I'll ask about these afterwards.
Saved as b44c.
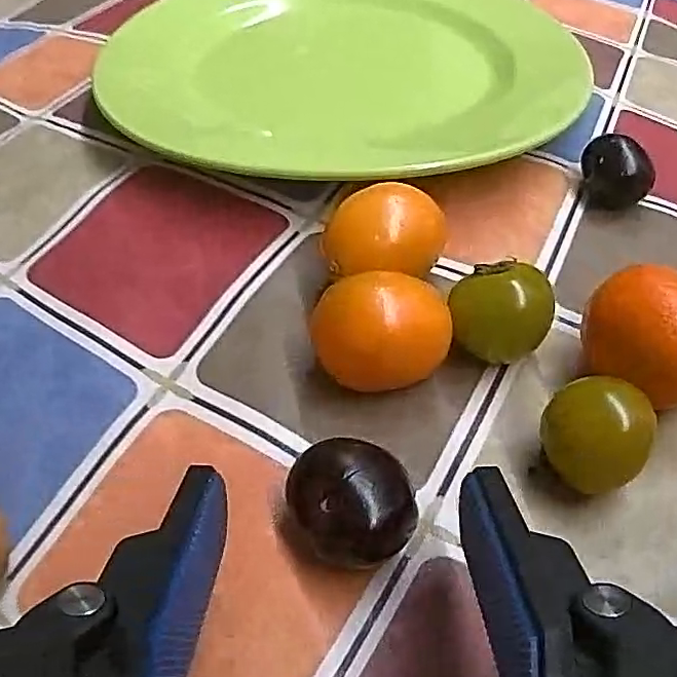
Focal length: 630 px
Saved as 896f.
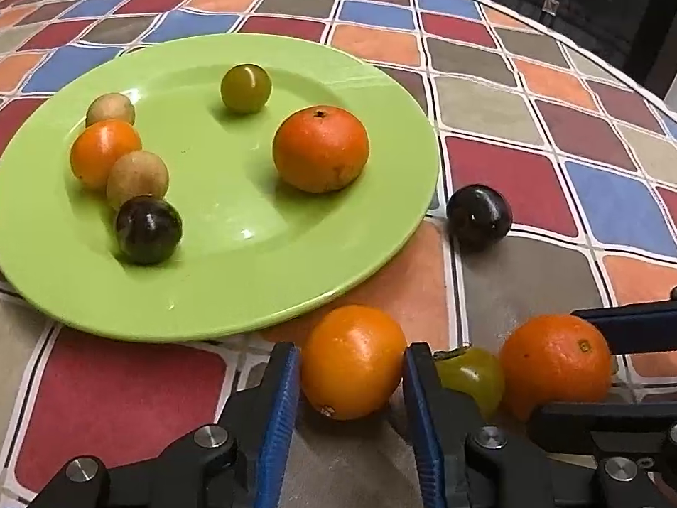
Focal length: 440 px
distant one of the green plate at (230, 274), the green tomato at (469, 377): the green plate
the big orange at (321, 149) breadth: 41 mm
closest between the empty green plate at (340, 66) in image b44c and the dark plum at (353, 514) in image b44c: the dark plum
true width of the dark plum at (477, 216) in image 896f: 29 mm
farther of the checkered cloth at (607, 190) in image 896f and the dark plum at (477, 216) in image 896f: the checkered cloth
